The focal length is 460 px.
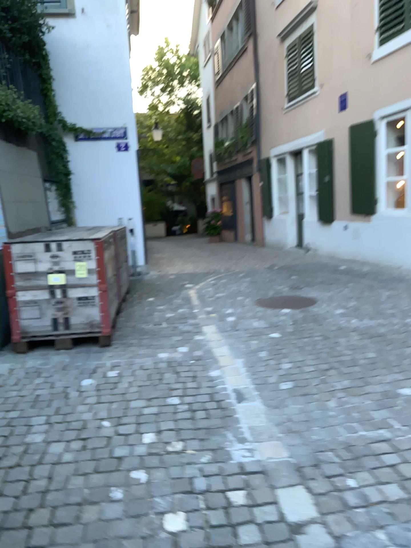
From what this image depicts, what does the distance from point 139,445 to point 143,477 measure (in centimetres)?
28

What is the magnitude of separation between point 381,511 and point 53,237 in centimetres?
310

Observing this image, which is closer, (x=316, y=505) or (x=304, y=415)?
(x=316, y=505)

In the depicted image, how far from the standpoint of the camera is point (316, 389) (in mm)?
2883

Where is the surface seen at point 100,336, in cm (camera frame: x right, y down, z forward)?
(-91, 60, 402)

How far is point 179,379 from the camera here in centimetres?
318

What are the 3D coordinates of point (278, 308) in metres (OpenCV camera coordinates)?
(0.78, 0.42, 4.82)

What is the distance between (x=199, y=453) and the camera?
225 cm

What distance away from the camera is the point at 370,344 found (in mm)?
3516

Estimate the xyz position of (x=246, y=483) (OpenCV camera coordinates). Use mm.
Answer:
(182, 945, 2002)

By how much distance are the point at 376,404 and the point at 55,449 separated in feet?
5.83

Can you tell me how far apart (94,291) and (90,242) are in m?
0.42

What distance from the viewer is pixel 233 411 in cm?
268

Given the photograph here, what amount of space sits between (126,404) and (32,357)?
134cm

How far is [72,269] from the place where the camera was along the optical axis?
12.8 feet

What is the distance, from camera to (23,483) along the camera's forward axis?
82.1 inches

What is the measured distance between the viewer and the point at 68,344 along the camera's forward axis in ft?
13.2

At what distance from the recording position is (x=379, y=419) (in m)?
2.46

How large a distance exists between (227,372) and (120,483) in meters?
1.34
